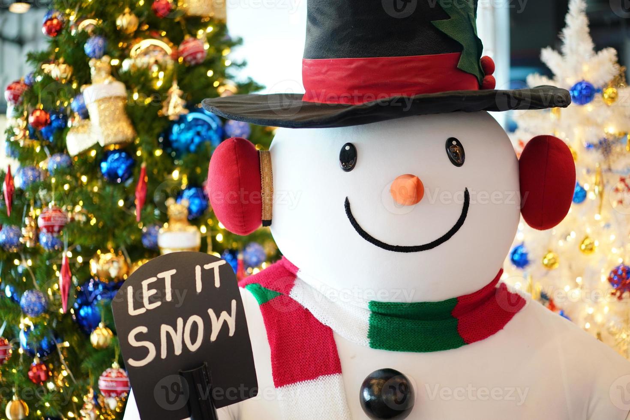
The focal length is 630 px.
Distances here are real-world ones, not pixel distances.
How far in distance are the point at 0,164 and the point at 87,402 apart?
2.18m

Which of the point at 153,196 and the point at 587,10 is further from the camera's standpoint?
the point at 587,10

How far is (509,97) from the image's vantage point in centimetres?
117

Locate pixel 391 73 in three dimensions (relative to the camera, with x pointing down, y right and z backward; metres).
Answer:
(-0.27, 0.15, -1.24)

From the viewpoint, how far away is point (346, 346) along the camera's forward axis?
4.18ft

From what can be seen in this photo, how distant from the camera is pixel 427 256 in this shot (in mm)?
1228

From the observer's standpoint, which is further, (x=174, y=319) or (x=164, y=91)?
(x=164, y=91)

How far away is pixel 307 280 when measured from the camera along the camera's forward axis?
4.38ft

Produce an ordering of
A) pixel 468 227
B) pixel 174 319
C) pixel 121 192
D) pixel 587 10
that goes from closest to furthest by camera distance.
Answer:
pixel 174 319 < pixel 468 227 < pixel 121 192 < pixel 587 10

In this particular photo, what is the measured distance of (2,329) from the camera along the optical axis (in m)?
2.23

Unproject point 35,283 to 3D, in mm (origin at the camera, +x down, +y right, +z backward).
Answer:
(252, -956, -2166)

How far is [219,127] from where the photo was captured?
2.16 m

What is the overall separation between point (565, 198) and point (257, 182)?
0.65 metres

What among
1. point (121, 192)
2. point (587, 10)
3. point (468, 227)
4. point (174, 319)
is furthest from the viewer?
point (587, 10)

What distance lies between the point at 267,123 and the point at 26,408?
1559 millimetres

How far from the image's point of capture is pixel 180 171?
209 centimetres

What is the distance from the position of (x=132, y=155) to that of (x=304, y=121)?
112 centimetres

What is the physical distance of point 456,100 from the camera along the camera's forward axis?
1.13 m

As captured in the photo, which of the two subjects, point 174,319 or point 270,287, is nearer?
point 174,319

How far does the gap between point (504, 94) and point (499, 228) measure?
27 centimetres

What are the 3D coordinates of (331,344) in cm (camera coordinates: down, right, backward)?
(27, 3, -126)

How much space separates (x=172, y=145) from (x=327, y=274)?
106 cm

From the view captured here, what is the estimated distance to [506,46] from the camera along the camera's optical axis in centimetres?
376
